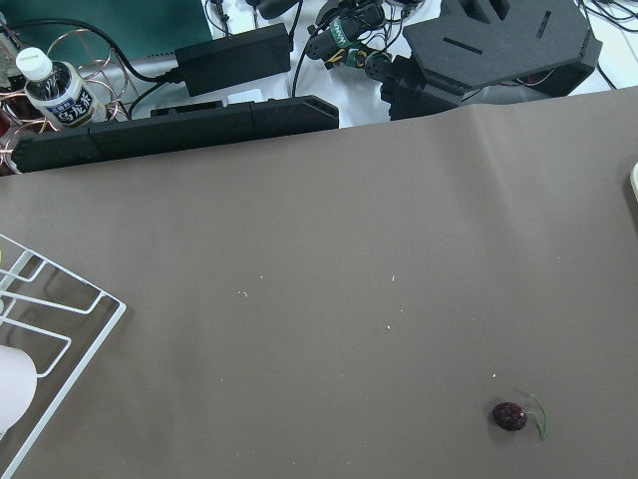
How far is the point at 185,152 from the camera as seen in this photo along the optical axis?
57.0 cm

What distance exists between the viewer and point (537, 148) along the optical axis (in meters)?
0.57

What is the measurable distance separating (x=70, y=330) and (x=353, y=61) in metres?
0.54

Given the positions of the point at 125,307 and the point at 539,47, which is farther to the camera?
the point at 539,47

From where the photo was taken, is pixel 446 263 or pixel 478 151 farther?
pixel 478 151

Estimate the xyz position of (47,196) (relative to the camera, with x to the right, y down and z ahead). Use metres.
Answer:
(-0.322, -0.054, 0.547)

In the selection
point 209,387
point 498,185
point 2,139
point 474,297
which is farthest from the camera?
point 2,139

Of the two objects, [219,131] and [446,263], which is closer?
[446,263]

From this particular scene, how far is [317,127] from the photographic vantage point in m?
0.58

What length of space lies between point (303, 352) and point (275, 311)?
53 mm

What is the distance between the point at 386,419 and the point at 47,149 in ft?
1.58

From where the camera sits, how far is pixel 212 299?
0.51 meters

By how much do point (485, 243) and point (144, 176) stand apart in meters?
0.41

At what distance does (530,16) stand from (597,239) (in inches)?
12.47

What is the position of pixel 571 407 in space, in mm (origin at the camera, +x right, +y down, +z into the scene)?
(256, 168, 470)

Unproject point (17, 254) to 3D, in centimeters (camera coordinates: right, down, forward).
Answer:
(-34.0, 1.4, 52.0)

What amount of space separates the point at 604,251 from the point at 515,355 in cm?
16.6

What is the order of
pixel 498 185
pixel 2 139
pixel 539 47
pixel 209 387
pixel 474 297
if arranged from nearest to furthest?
pixel 209 387 → pixel 474 297 → pixel 498 185 → pixel 539 47 → pixel 2 139

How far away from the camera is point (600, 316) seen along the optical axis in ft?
1.65

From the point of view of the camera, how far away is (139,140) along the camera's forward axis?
21.54 inches

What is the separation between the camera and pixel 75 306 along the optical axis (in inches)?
19.79

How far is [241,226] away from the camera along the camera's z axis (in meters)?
0.54

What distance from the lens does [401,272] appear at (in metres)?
0.52
